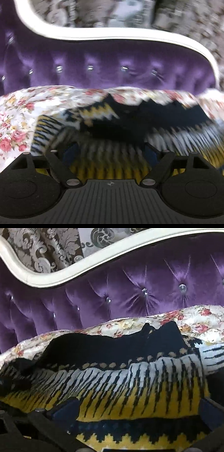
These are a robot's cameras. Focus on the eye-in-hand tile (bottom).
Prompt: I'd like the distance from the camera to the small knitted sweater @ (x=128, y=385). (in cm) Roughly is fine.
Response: 20

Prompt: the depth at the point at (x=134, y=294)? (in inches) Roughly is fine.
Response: 16

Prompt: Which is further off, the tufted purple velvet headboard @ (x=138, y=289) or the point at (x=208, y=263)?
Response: tufted purple velvet headboard @ (x=138, y=289)

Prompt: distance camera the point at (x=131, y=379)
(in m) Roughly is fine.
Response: 0.20

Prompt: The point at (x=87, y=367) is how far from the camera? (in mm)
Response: 256

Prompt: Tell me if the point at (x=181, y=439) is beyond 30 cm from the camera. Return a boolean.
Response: False

